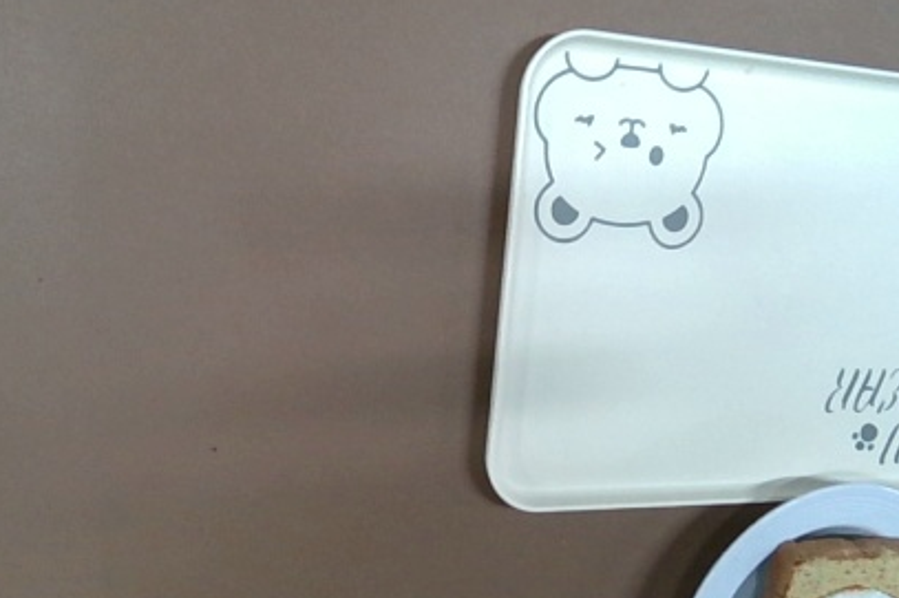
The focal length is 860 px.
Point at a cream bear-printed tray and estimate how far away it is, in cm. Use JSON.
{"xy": [776, 259], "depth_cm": 51.3}
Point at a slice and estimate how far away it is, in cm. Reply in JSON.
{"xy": [820, 568], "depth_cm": 51.5}
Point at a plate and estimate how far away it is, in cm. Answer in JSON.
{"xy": [840, 508], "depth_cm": 52.8}
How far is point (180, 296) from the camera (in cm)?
42.9
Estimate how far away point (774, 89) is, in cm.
48.9
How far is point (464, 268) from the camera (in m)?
0.465
